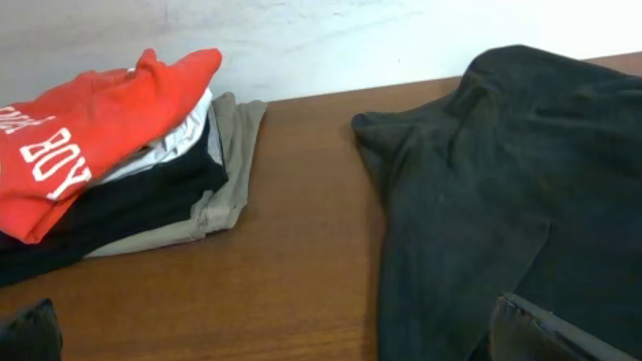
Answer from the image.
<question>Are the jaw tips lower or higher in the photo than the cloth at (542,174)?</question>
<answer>lower</answer>
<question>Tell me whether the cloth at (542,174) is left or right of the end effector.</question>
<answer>right</answer>
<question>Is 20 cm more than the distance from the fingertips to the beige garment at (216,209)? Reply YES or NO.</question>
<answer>NO</answer>
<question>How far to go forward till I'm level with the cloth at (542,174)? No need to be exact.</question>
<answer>around 0.28 m</answer>
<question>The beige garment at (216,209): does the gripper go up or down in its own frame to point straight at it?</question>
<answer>down</answer>
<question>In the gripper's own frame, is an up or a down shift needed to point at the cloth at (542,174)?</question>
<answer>down</answer>
